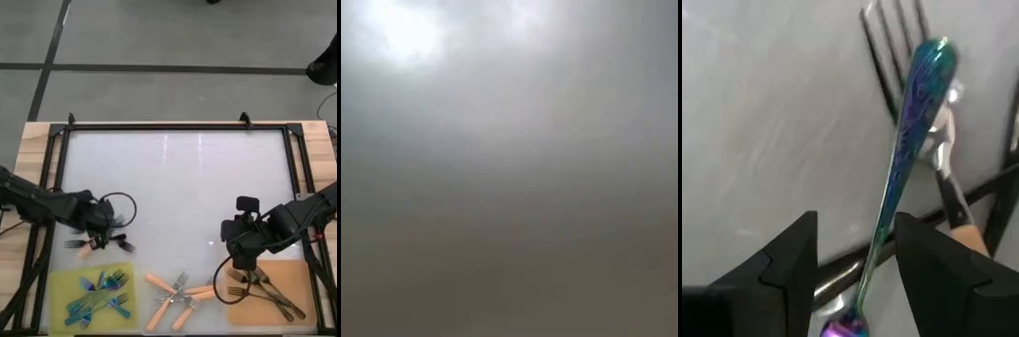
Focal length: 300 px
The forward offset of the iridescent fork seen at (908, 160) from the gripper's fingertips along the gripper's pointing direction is 24 millimeters.
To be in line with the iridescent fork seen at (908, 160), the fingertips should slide 22 millimeters to the right.
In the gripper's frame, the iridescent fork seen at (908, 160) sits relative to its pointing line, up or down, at 16 millimeters up.
